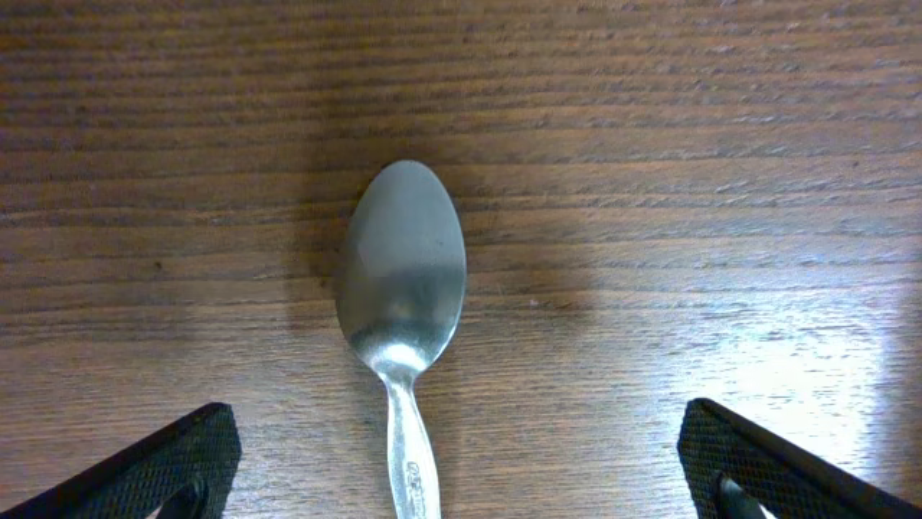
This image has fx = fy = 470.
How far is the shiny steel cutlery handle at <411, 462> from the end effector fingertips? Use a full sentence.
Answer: The gap between the jaw tips and the shiny steel cutlery handle at <411, 462> is about 0.025 metres.
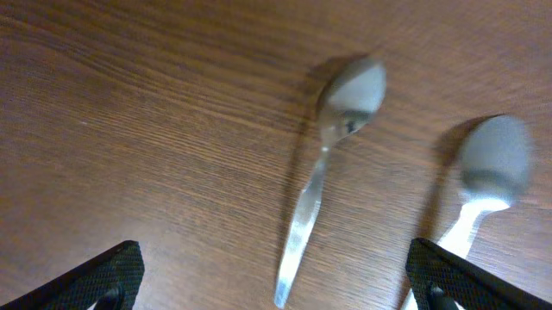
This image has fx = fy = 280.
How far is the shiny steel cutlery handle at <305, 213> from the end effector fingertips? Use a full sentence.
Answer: The gap between the jaw tips and the shiny steel cutlery handle at <305, 213> is about 0.056 metres.
